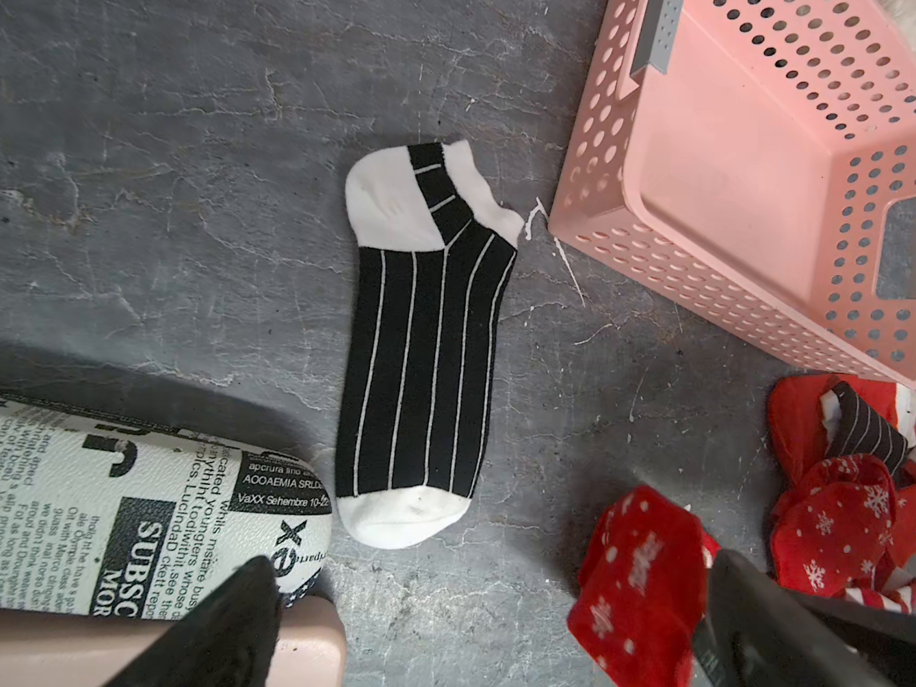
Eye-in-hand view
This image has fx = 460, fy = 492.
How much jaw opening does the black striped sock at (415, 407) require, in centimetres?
About 7.7 centimetres across.
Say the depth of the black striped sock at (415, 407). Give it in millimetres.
228 millimetres from the camera.
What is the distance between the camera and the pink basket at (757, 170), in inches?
Approximately 14.5 inches.
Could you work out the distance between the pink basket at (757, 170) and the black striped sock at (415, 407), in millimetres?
Around 325 millimetres.
